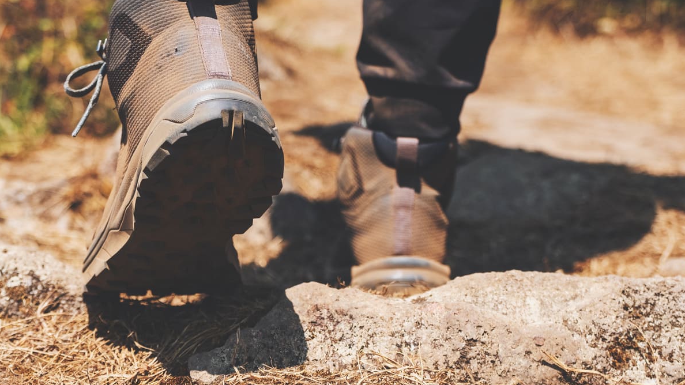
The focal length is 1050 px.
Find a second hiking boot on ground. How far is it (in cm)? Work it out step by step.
Pixel: (395, 208)
Opposite edges: (384, 133), (404, 292)
Apparent size = √((404 - 384)² + (292 - 133)²) = 160 px
Real size ≈ 12.1 cm
Distance from the camera = focal length · real size / apparent size = 1050 · 12.1 / 160 = 79.4 cm
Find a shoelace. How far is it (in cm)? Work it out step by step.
Pixel: (90, 86)
Opposite edges: (72, 136), (104, 38)
Apparent size = √((104 - 72)² + (136 - 38)²) = 103 px
Real size ≈ 7.0 cm
Distance from the camera = focal length · real size / apparent size = 1050 · 7.0 / 103 = 71.4 cm
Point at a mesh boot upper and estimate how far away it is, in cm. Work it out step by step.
Pixel: (166, 56)
Opposite edges: (109, 85), (250, 11)
Apparent size = √((250 - 109)² + (85 - 11)²) = 159 px
Real size ≈ 9.8 cm
Distance from the camera = focal length · real size / apparent size = 1050 · 9.8 / 159 = 64.7 cm
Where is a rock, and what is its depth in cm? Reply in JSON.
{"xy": [498, 329], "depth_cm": 69.1}
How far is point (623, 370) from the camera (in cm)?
69.7
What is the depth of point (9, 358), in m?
0.710
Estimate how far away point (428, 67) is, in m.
0.751
